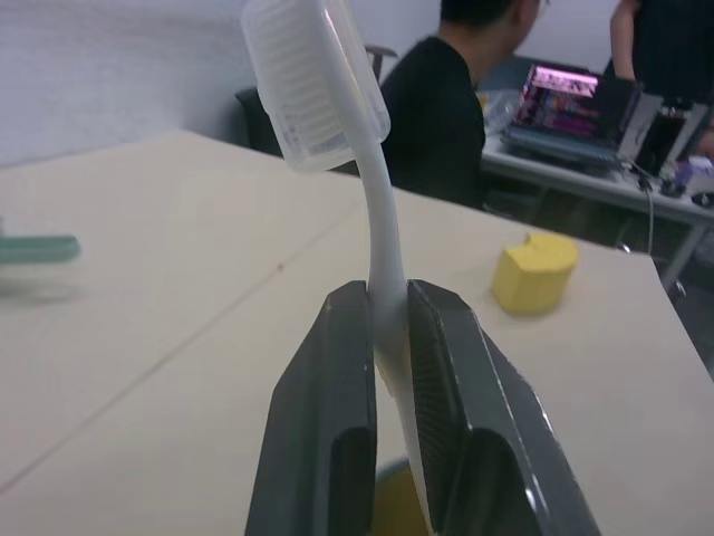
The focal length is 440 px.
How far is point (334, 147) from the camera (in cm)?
10.7
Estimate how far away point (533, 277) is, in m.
0.421
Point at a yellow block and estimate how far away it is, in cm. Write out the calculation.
Location: (533, 270)
Endpoints: (501, 261), (566, 285)
Size in the image = sqrt((566 - 501)**2 + (285 - 261)**2) = 69 px
Real size ~ 7.0 cm
Depth = focal length * real size / size in the image = 440 * 7.0 / 69 = 44.6 cm
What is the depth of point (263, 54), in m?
0.112
